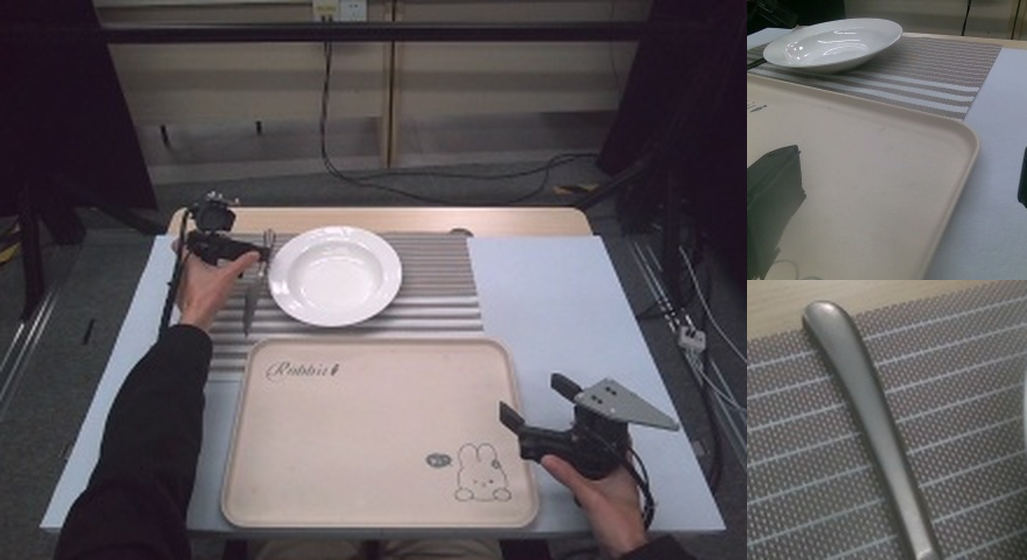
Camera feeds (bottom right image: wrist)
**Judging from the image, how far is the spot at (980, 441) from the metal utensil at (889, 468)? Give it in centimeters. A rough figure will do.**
4

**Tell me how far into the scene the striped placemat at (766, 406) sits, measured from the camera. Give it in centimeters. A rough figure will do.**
16

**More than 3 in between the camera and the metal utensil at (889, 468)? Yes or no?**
Yes.

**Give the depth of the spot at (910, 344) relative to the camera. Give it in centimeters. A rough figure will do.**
18

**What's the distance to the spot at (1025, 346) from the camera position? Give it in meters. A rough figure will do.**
0.19

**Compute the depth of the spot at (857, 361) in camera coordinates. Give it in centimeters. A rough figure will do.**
17

